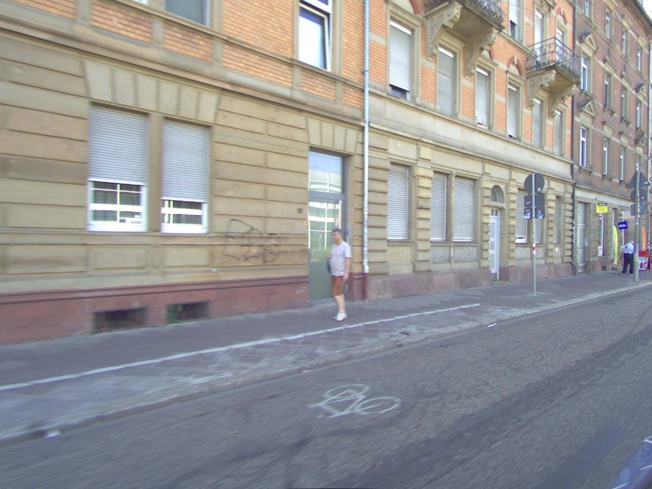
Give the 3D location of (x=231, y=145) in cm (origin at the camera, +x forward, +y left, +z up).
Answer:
(749, 175, 177)

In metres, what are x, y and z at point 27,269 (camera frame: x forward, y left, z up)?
(5.60, 4.08, -0.33)

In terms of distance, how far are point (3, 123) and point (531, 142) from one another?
15650mm

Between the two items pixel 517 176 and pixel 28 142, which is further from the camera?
pixel 517 176

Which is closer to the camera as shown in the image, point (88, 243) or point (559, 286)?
point (88, 243)

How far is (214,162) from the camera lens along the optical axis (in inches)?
287

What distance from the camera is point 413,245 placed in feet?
36.0

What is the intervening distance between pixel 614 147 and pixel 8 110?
25455 millimetres

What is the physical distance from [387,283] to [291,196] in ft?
11.2

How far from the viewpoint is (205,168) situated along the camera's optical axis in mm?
7374

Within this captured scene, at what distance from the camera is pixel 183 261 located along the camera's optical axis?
22.8 ft

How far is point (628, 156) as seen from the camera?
23.1 metres

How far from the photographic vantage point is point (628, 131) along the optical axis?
882 inches

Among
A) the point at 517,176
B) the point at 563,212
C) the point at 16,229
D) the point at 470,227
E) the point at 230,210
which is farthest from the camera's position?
the point at 563,212

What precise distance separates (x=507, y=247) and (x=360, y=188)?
7.49 m

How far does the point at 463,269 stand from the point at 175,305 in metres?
8.49

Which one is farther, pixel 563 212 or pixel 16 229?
pixel 563 212

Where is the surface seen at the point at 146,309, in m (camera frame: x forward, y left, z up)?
(6.52, 2.86, -0.99)

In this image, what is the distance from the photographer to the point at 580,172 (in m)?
18.4

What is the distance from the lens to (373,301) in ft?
30.7

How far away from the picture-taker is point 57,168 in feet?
19.1

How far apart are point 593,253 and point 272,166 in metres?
18.3

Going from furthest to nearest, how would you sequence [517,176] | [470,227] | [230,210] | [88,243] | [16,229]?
1. [517,176]
2. [470,227]
3. [230,210]
4. [88,243]
5. [16,229]
